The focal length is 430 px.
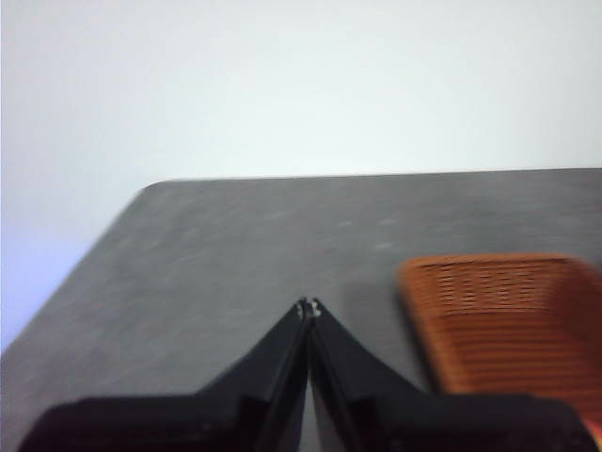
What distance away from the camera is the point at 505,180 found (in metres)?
0.760

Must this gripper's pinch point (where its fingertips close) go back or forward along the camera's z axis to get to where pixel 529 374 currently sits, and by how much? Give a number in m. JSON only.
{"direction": "forward", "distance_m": 0.256}

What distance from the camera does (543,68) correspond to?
0.718m

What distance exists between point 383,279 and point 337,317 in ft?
0.293

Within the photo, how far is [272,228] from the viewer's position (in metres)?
0.642

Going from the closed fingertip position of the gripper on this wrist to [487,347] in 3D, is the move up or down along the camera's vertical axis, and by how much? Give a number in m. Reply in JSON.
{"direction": "down", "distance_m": 0.085}

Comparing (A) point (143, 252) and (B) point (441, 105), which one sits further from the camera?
(B) point (441, 105)

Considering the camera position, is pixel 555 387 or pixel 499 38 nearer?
pixel 555 387

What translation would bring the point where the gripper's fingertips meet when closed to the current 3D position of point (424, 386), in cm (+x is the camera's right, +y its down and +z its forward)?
(10.3, 11.3, 25.8)

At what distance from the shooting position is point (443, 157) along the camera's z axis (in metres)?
0.790

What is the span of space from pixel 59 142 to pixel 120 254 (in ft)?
1.003

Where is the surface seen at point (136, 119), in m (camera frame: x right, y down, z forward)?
(-0.296, -0.186, 0.742)

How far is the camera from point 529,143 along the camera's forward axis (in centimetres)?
78.0

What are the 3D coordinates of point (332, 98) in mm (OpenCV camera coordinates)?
(42, -221, 736)

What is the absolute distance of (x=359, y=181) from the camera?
0.783 meters

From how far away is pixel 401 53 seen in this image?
0.704 metres

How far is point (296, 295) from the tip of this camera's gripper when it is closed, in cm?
38.1

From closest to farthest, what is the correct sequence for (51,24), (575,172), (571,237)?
(571,237), (51,24), (575,172)

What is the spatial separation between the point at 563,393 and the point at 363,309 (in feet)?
0.647

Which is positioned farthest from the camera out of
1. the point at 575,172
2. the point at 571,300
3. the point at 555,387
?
the point at 575,172

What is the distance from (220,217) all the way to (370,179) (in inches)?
11.26

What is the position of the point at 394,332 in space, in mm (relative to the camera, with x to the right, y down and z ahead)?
(89, 109, 440)

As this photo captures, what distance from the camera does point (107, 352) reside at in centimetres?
43.2

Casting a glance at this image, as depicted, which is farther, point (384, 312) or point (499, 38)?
point (499, 38)

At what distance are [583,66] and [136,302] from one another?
0.782m

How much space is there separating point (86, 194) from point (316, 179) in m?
0.431

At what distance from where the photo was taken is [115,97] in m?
0.724
